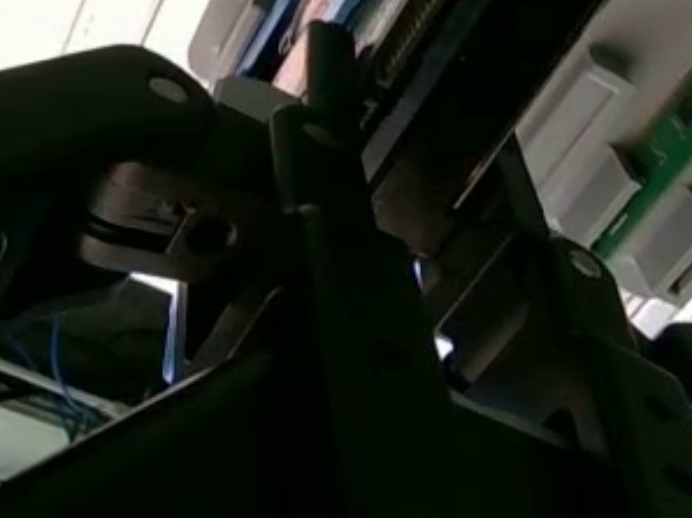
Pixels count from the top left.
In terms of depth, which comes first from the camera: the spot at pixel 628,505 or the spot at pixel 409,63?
The spot at pixel 628,505.

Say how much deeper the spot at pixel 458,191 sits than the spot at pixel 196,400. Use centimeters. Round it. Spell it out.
Six centimetres.

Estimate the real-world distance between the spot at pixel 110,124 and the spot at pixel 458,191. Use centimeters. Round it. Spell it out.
Six centimetres.

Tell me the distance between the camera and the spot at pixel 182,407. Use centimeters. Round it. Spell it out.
Eight centimetres.

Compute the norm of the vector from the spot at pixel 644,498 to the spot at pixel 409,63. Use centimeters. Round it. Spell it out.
Seven centimetres.

